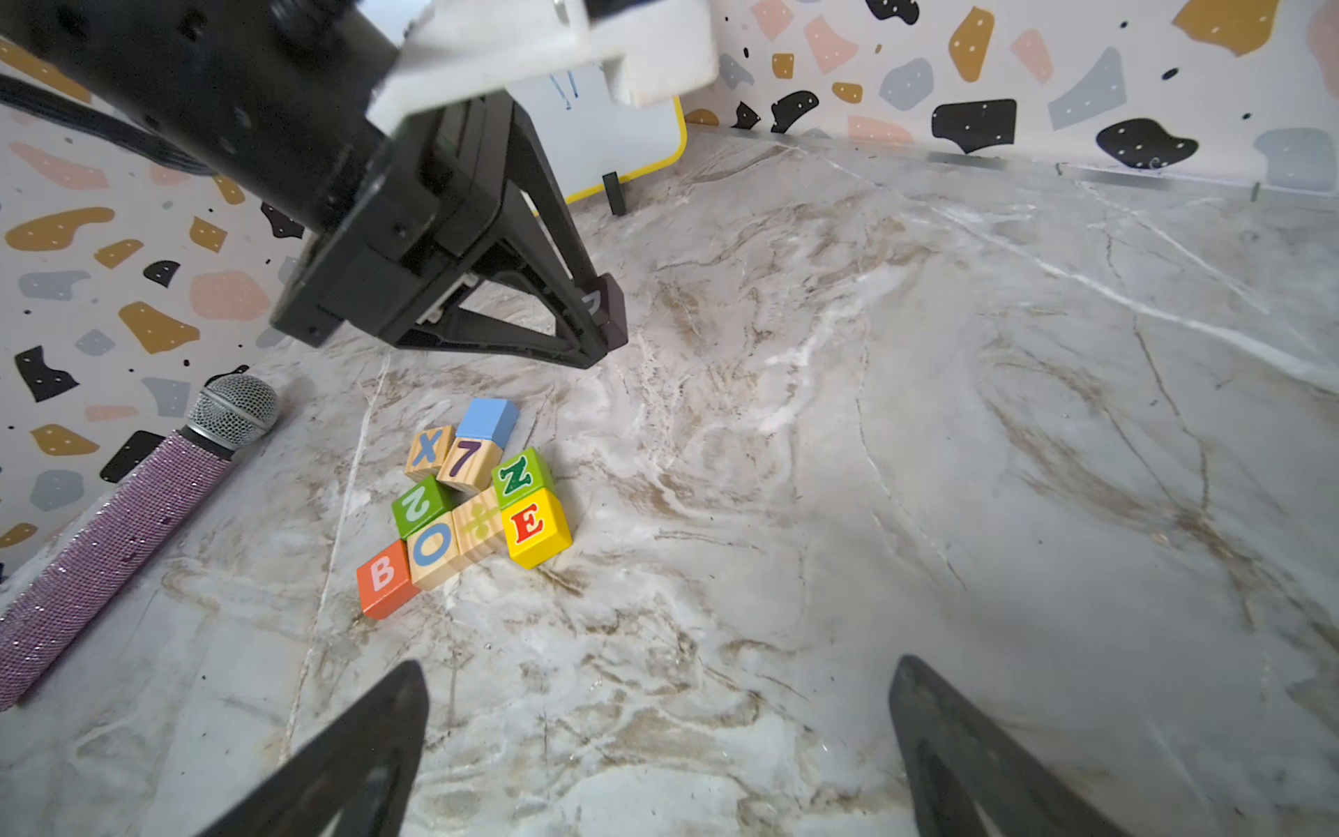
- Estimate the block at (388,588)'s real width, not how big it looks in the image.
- My estimate is 3.1 centimetres.
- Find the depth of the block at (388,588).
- About 25.9 centimetres.
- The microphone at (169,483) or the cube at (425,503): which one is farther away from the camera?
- The microphone, I'd say.
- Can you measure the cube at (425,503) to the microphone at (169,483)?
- It comes to 22.1 centimetres.
